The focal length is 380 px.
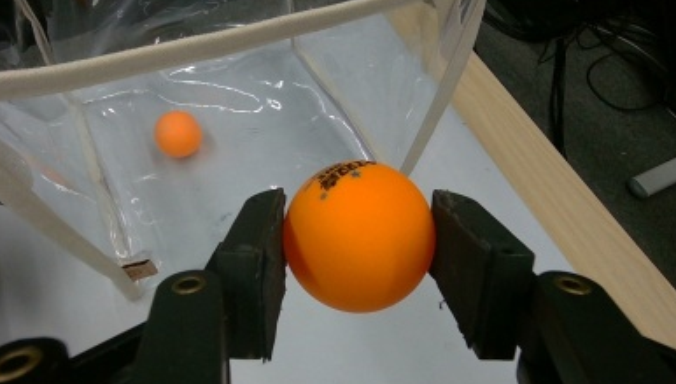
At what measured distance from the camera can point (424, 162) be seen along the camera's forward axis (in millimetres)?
379

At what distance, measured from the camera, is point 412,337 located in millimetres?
300

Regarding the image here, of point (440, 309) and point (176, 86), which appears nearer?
point (440, 309)

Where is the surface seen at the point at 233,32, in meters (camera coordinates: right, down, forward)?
(-0.038, -0.058, 0.138)

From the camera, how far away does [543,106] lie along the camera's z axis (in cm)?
130.3

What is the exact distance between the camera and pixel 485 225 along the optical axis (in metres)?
0.08

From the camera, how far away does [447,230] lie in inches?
3.40

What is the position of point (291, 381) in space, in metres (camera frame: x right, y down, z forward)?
(-0.034, 0.139, 0.274)

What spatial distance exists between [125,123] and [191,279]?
345mm

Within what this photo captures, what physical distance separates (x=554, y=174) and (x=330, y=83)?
0.26 metres

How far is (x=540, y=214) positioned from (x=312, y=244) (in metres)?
0.37

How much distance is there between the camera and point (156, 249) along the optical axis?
305 millimetres

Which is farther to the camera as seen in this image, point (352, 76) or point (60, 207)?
point (352, 76)

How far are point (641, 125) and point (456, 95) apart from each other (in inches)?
48.82

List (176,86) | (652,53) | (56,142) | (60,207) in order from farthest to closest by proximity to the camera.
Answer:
1. (652,53)
2. (176,86)
3. (56,142)
4. (60,207)

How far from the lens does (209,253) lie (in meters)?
0.31

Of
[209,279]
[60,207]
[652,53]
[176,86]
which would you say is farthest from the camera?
[652,53]

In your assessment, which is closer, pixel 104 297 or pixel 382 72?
pixel 104 297

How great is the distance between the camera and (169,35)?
0.36 metres

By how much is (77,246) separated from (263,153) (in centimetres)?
19.1

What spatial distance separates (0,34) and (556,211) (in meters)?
0.49

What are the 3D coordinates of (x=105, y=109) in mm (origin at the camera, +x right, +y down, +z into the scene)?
(-223, -79, 358)

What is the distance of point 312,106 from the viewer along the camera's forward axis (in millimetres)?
393
